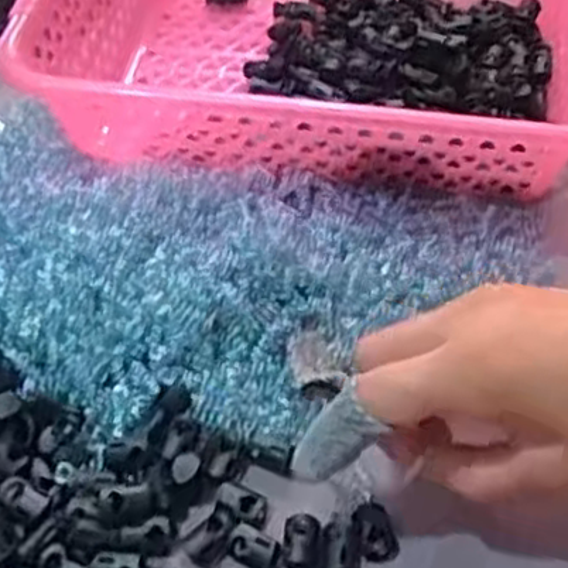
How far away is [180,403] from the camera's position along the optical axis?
40.5cm

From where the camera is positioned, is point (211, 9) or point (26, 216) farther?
point (211, 9)

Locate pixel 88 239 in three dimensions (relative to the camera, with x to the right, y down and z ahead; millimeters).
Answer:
(-88, -21, 431)

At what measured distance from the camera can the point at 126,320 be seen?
417 mm

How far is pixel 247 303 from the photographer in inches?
16.87

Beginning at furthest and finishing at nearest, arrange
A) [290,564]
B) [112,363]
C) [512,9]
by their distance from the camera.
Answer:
1. [512,9]
2. [112,363]
3. [290,564]

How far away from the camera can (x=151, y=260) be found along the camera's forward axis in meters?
0.428

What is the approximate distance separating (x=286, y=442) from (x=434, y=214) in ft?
0.490

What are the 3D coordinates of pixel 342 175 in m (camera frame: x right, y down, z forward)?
(0.031, -0.057, 0.482)

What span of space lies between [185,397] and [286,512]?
0.064 m

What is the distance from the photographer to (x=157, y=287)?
42.1cm

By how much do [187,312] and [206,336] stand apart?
0.54 inches

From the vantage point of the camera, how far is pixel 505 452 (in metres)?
0.333

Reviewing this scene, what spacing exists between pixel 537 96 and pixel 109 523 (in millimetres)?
306

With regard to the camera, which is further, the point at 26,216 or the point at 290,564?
the point at 26,216

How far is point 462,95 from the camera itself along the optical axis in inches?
18.85

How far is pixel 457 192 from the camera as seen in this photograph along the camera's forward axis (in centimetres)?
47.7

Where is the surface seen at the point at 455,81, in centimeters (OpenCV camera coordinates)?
(9.3, -10.9, 48.6)

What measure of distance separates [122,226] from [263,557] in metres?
0.161

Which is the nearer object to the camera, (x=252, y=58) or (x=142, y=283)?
(x=142, y=283)

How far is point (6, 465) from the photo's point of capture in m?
0.393

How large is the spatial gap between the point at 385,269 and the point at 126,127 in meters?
0.149

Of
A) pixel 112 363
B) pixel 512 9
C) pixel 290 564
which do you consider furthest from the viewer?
pixel 512 9
